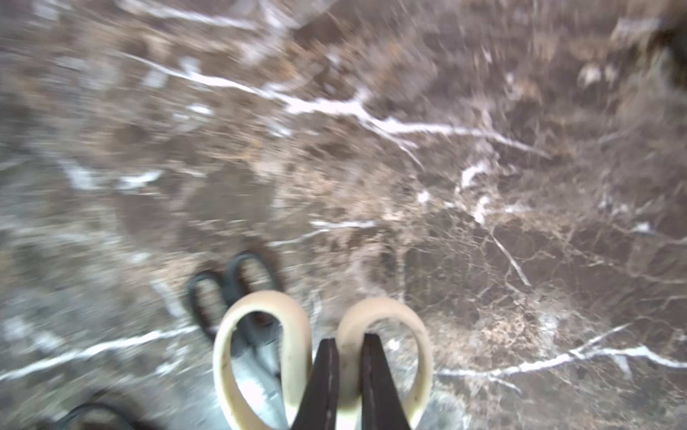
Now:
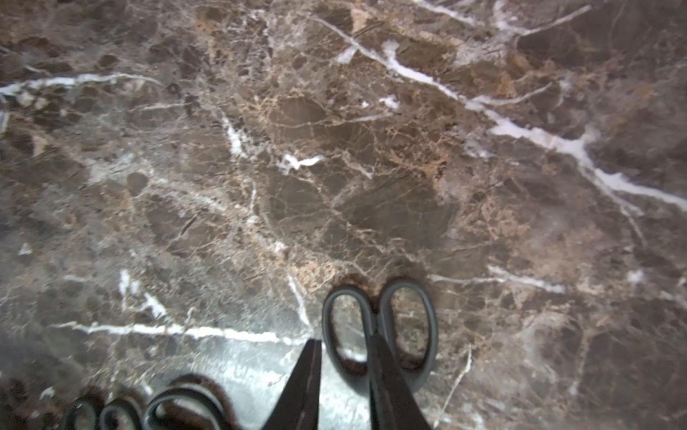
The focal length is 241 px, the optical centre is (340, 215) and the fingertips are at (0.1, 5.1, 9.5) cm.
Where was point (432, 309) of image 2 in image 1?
[273, 271]
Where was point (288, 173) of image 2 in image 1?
[131, 192]
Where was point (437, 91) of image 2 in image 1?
[237, 91]
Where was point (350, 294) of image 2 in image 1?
[207, 279]
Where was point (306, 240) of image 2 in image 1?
[163, 244]
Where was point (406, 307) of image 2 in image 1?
[256, 275]
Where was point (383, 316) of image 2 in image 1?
[234, 288]
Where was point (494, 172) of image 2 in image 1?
[297, 144]
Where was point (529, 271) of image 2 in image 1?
[345, 216]
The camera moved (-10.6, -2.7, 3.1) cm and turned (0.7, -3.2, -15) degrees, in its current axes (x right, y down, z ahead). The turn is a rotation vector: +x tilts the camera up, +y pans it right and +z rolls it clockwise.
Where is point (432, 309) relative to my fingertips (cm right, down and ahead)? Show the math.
Match in image 1: (273, 271)
Lens distortion: small
Without the rotation = (273, 271) rotated by (-0.7, 3.2, 15) degrees = (275, 256)
Parallax in x = 275 - 432 = -157 px
Pixels from centre = 275 - 340 = -65 px
Depth = (focal length * move right - pixels from centre * move ahead) / parallax = (241 * (-10.6) - (-65) * 3.1) / (-157) = (-2554.6 - (-201.5)) / (-157) = -2353.1 / (-157) = 15.0 cm
Right of the camera ~ 5.7 cm
Down from the camera ~ 5.5 cm
Offset = (right, down, depth) - fingertips = (5.7, 5.5, 15.0) - (0.1, 5.1, 9.5) = (5.6, 0.4, 5.5) cm
Would the fingertips close on that exact spot? no
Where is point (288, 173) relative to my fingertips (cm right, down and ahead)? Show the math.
Match in image 1: (131, 192)
Lens distortion: small
Without the rotation = (131, 192) rotated by (-0.7, 3.2, 15) degrees = (166, 147)
Parallax in x = 166 - 288 = -122 px
Pixels from centre = 166 - 340 = -174 px
Depth = (focal length * move right - pixels from centre * move ahead) / parallax = (241 * (-10.6) - (-174) * 3.1) / (-122) = (-2554.6 - (-539.4)) / (-122) = -2015.2 / (-122) = 16.5 cm
Right of the camera ~ -3.5 cm
Down from the camera ~ -2.7 cm
Offset = (right, down, depth) - fingertips = (-3.5, -2.7, 16.5) - (0.1, 5.1, 9.5) = (-3.6, -7.8, 7.0) cm
Would the fingertips close on that exact spot? no
